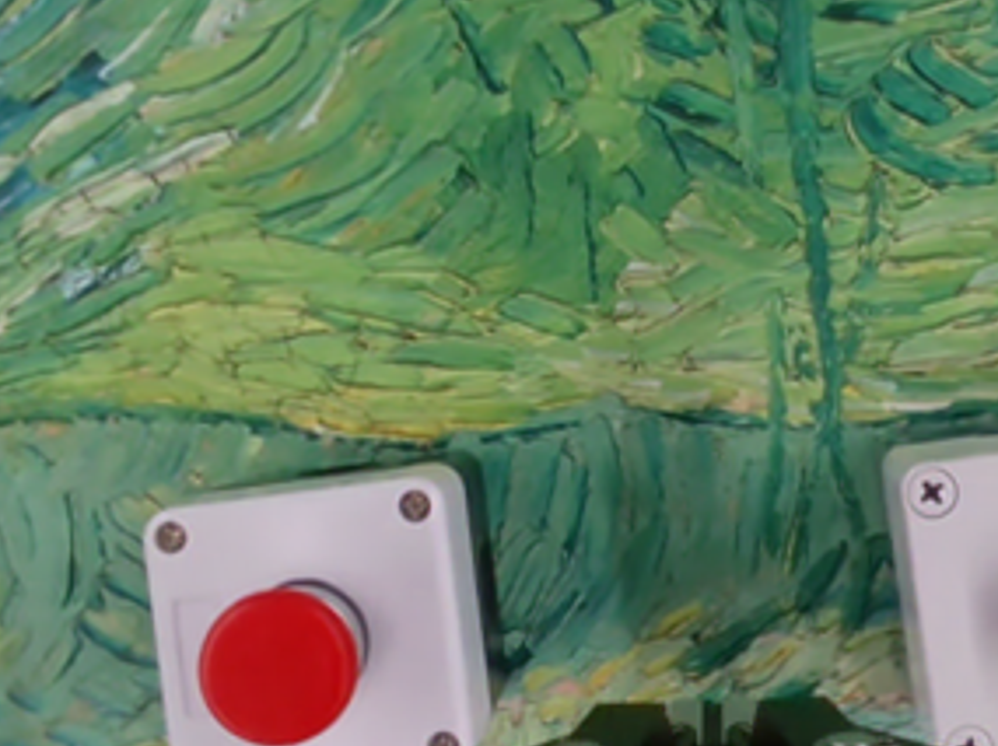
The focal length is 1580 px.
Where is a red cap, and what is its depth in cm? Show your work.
Location: (278, 663)
Edge pixels: (201, 665), (358, 665)
Apparent size = 358 - 201 = 157 px
Physical size ≈ 3.4 cm
Depth = focal length * physical size / apparent size = 1580 * 3.4 / 157 = 34.2 cm
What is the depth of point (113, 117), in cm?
44.2
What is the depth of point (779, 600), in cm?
44.5
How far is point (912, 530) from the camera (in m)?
0.36
